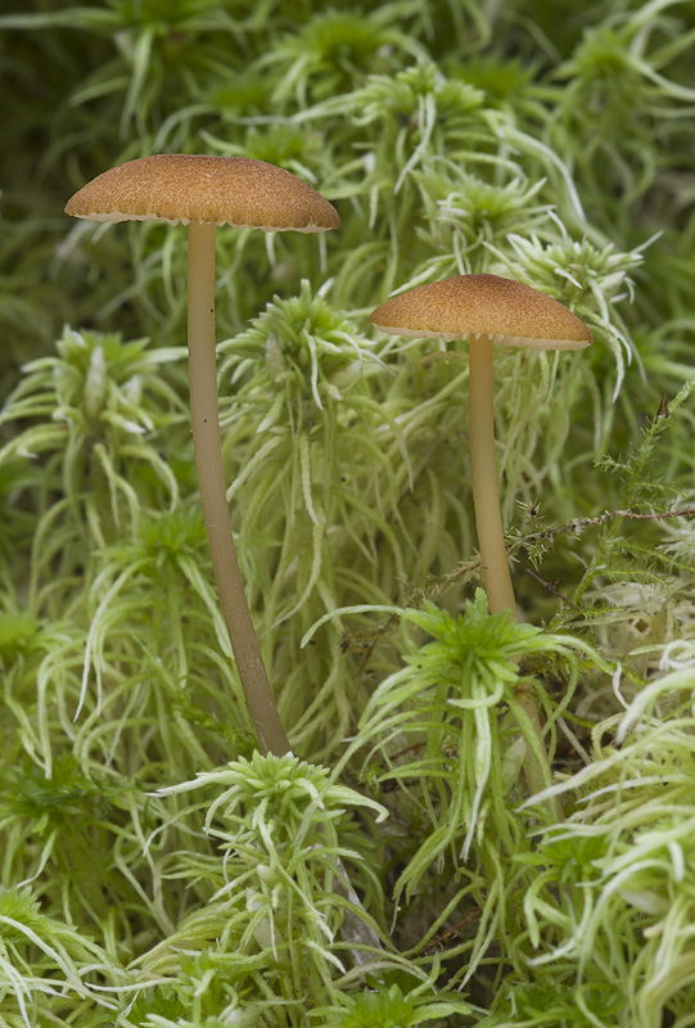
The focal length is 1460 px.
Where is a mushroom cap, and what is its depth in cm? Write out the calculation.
Position in the image: (204, 194)
Opposite edges: (81, 189), (333, 207)
Size in the image = sqrt((333 - 81)^2 + (207 - 189)^2) = 253 px
True size ≈ 2.4 cm
Depth = focal length * true size / size in the image = 1460 * 2.4 / 253 = 13.8 cm
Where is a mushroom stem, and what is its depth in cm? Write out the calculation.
Position in the image: (216, 491)
Opposite edges: (189, 229), (262, 749)
Size in the image = sqrt((262 - 189)^2 + (749 - 229)^2) = 525 px
True size ≈ 5.6 cm
Depth = focal length * true size / size in the image = 1460 * 5.6 / 525 = 15.6 cm
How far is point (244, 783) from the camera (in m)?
0.146
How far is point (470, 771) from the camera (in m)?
0.142
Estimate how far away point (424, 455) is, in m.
0.186
